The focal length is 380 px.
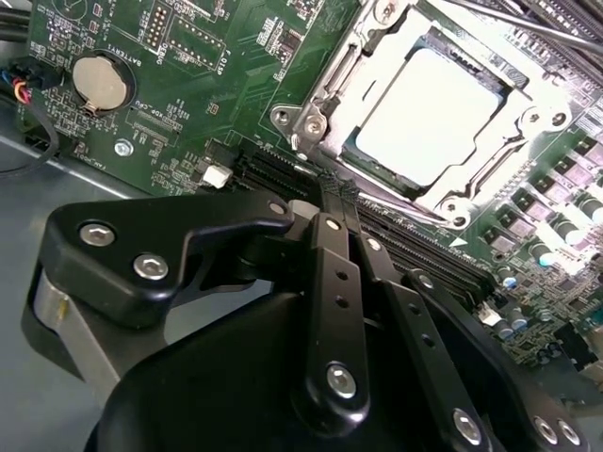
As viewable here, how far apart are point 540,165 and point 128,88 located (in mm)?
170

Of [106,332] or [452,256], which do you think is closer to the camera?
[106,332]

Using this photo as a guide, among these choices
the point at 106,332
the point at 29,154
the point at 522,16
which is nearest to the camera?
the point at 106,332

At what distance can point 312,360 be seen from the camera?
0.064 metres

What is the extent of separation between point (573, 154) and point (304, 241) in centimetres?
12.3

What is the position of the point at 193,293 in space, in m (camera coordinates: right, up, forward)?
(-0.028, -0.018, 0.097)

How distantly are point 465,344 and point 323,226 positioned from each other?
0.051 meters

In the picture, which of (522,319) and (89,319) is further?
(522,319)

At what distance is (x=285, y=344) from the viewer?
74 mm

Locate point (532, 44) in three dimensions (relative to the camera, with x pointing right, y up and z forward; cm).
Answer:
(8.2, 6.4, 13.1)

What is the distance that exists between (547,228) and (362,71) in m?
0.116

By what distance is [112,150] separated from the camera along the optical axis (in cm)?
16.0

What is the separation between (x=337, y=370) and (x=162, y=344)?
0.108 ft

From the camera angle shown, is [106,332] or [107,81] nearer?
[106,332]

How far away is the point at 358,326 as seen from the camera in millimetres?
78

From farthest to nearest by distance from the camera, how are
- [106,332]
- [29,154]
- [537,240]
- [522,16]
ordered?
1. [537,240]
2. [29,154]
3. [522,16]
4. [106,332]

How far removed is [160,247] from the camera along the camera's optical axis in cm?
7.7

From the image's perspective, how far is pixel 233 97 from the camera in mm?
147

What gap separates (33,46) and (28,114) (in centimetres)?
2.8

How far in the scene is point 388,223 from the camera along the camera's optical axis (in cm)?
17.2

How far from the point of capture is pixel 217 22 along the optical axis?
0.132 meters

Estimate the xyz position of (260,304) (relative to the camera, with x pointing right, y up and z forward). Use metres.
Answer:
(-0.009, -0.018, 0.082)

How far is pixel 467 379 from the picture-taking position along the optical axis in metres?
0.093
